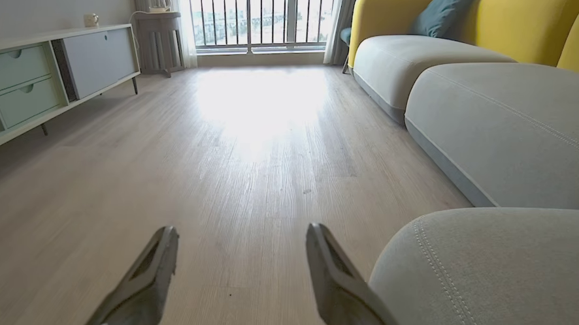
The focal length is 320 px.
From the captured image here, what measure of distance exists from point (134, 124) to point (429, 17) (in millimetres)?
2037

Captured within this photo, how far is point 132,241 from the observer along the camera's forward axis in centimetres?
89.6

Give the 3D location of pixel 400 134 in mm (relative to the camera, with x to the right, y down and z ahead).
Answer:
(528, -131, 1683)

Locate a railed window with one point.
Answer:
(252, 7)

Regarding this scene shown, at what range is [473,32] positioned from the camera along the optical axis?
212.2 centimetres

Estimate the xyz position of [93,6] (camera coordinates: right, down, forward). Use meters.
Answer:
(-1.559, -1.265, 2.437)

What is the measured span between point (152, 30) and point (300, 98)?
179.5 cm

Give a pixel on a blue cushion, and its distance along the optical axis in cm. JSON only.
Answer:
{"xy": [448, 2], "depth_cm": 224.0}

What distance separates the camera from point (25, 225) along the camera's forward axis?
0.946m

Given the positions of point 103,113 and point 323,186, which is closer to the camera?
point 323,186

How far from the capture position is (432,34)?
2.252 meters

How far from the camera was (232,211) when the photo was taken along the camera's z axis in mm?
1057

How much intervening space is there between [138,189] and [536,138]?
1.194 meters

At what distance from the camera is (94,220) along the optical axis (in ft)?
3.218

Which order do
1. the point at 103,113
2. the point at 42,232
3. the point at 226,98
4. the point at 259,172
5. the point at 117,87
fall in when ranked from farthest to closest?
the point at 117,87 > the point at 226,98 > the point at 103,113 > the point at 259,172 > the point at 42,232

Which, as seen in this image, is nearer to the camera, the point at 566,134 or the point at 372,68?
the point at 566,134

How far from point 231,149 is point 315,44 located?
2603 mm

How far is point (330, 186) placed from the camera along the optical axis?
121.9 cm

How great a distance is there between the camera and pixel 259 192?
1.165 metres
